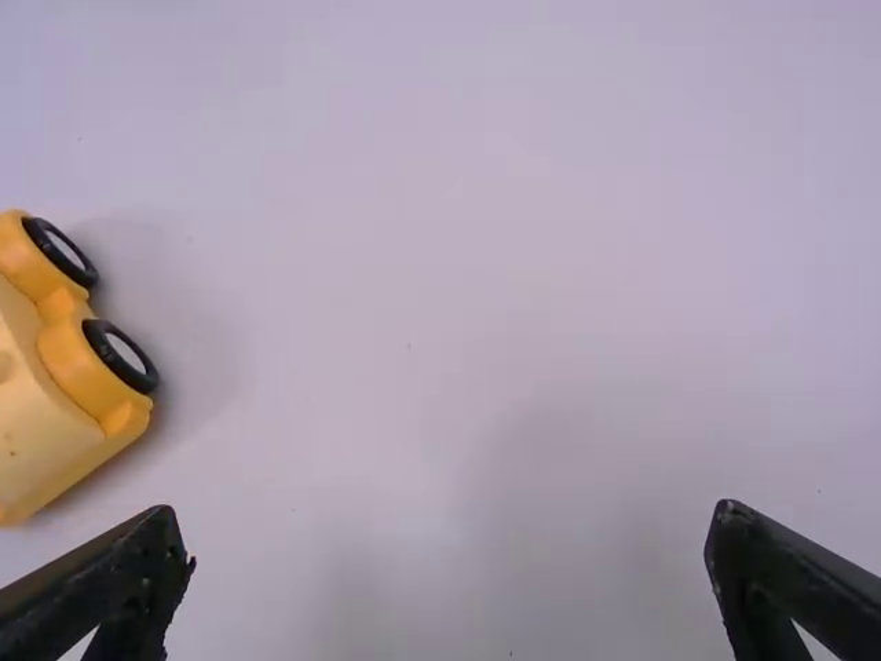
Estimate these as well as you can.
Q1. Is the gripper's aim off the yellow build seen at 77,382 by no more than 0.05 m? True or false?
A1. False

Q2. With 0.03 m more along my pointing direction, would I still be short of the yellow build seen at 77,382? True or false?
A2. True

